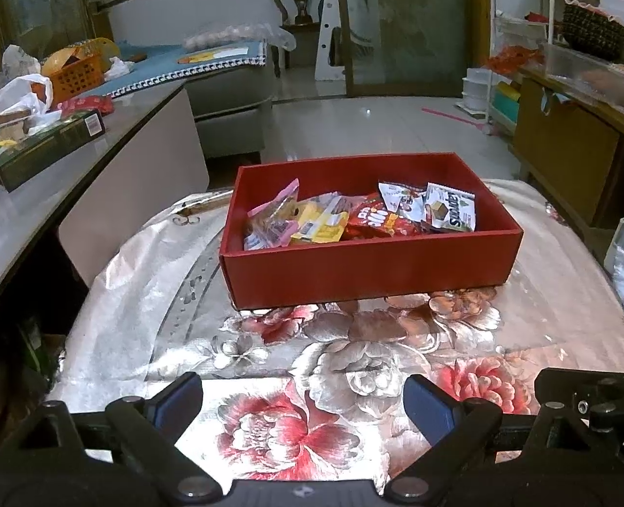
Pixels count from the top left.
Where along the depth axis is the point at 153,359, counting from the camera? about 0.303 m
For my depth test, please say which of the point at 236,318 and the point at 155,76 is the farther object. the point at 155,76
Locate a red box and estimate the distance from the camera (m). 373,268, 0.318 m
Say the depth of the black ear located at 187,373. can't see any black ear
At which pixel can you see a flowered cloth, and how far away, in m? 290,424, 0.252 m
